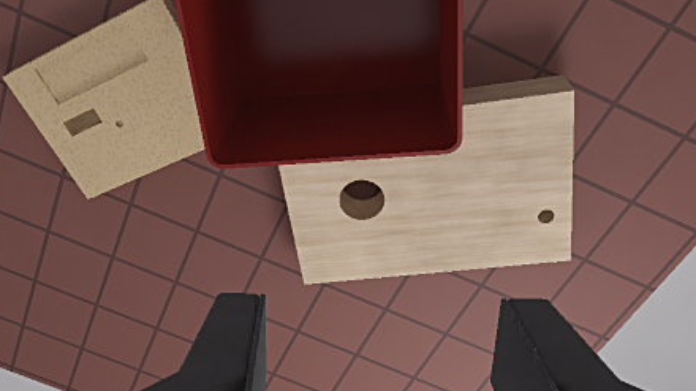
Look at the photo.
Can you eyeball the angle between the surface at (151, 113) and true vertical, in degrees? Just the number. 90
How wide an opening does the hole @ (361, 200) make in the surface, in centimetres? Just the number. 3.3
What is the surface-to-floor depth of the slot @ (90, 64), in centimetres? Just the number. 0.3
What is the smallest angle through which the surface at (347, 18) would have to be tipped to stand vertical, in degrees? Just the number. 90
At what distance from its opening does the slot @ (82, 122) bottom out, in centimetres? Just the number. 1.0
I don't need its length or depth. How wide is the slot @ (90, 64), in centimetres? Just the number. 2.9
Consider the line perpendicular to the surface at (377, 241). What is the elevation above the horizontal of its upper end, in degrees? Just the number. 90
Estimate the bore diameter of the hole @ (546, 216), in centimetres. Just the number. 1.1
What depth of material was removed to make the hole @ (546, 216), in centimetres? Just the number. 1.2
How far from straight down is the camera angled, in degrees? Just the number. 28
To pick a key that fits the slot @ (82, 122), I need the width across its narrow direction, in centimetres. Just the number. 1.2
